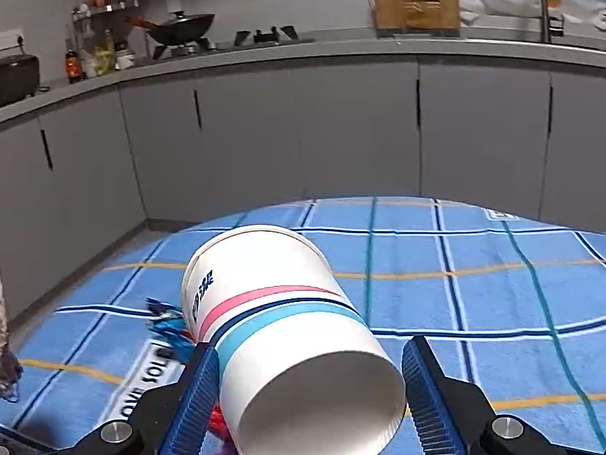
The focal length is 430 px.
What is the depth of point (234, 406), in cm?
10.5
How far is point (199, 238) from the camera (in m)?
0.483
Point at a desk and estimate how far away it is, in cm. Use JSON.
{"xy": [588, 341], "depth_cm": 27.6}
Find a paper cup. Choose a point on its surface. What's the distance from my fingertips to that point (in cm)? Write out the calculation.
Where the fingertips would meet: at (309, 359), depth ≈ 12.9 cm
Paper cup: at (291, 348), depth ≈ 10.5 cm
Ahead = object depth - fingertip depth = 10.5 - 12.9 = -2.4 cm
Right of the fingertips ≈ -0.5 cm
Down from the fingertips ≈ -1.0 cm
Distance = √(ahead² + right² + down²) = √((-2.4)² + (-0.5)² + (-1.0)²) = 2.6 cm
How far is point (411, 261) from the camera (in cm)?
41.4
